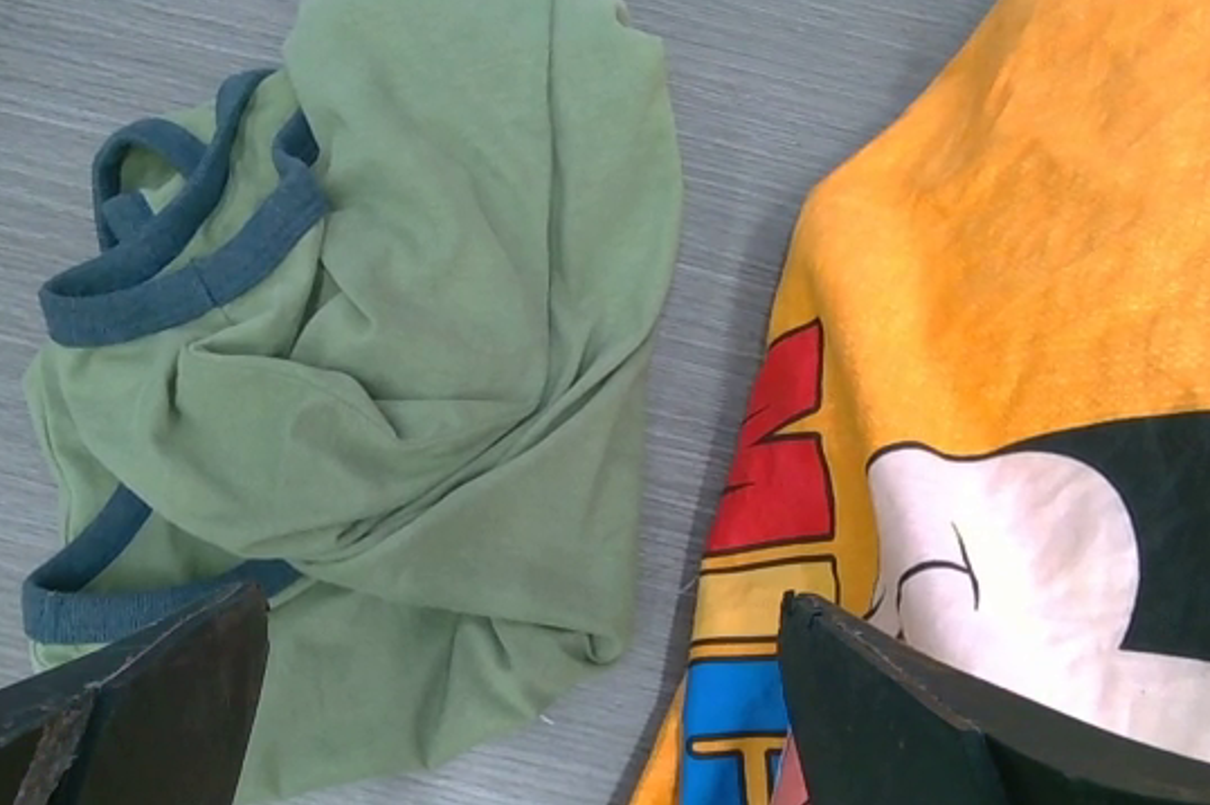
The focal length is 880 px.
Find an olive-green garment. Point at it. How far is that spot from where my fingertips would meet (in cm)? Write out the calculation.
Where the fingertips would meet: pixel (517, 613), depth ≈ 14.9 cm
Olive-green garment: pixel (338, 374), depth ≈ 28.1 cm
Ahead = object depth − fingertip depth = 28.1 − 14.9 = 13.2 cm
Right of the fingertips ≈ -6.0 cm
Down from the fingertips ≈ -6.0 cm
Distance = √(ahead² + right² + down²) = √(13.2² + (-6.0)² + (-6.0)²) = 15.7 cm
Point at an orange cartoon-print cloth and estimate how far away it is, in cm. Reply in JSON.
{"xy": [992, 453], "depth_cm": 22.7}
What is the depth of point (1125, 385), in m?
0.203
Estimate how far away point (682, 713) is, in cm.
30.1
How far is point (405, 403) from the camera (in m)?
0.286
